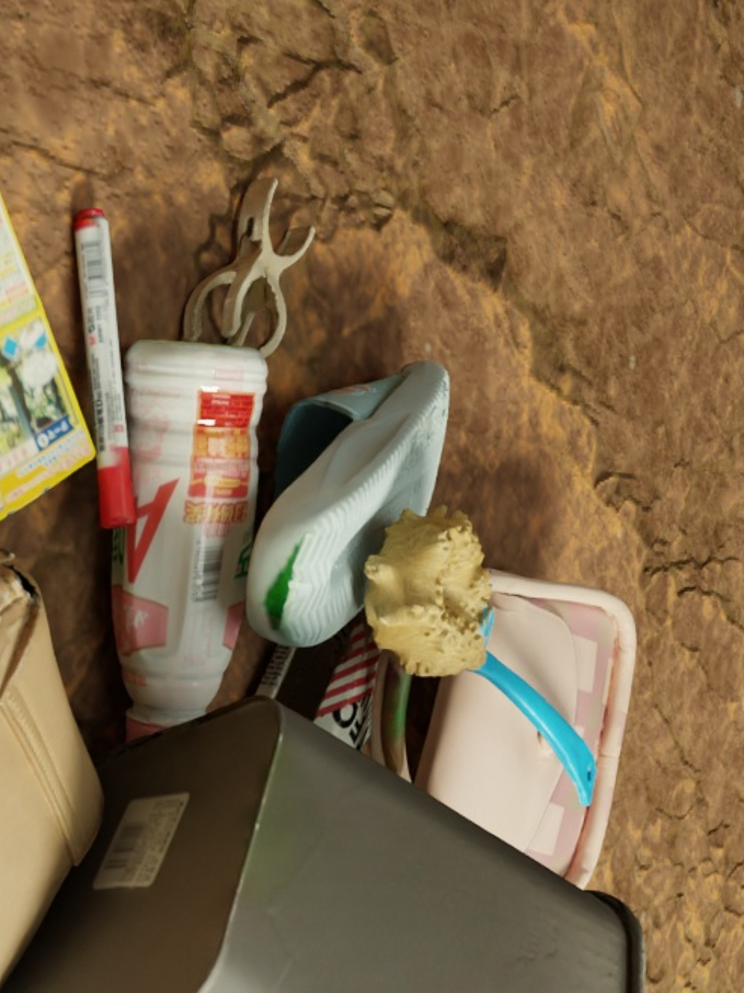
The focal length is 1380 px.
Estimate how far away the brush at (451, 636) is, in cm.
71.9
